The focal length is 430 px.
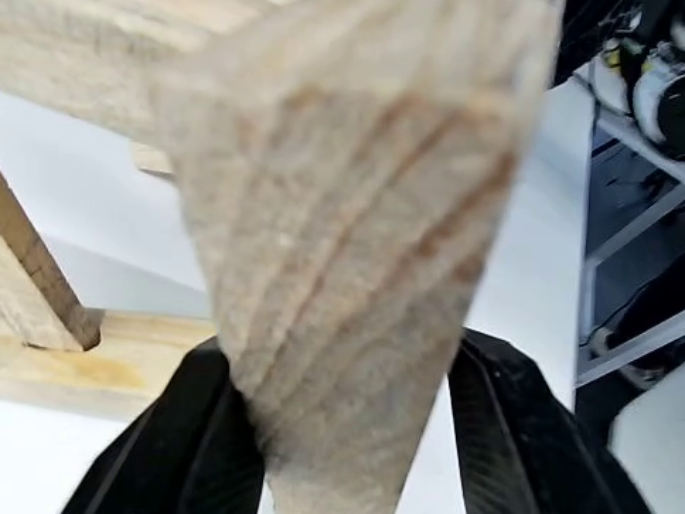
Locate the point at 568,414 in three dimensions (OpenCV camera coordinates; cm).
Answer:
(3.3, 2.3, 5.7)

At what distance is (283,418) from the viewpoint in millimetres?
69

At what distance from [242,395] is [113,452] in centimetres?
1.9

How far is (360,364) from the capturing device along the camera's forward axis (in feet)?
0.196

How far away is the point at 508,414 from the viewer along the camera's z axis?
0.056m

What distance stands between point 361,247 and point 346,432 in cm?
3.3

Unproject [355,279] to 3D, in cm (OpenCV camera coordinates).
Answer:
(0.2, 0.3, 5.5)

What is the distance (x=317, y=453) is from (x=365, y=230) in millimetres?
44

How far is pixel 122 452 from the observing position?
59mm

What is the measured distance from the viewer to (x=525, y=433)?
53 mm

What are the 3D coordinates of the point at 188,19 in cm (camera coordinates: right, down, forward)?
(-2.2, -3.4, 6.9)

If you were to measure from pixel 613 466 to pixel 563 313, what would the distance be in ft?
1.313

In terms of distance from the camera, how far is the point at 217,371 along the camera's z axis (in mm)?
66

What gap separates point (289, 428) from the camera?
0.070 meters

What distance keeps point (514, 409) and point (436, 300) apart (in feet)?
0.068

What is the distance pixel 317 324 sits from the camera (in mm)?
58

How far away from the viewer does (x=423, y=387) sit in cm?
6.0
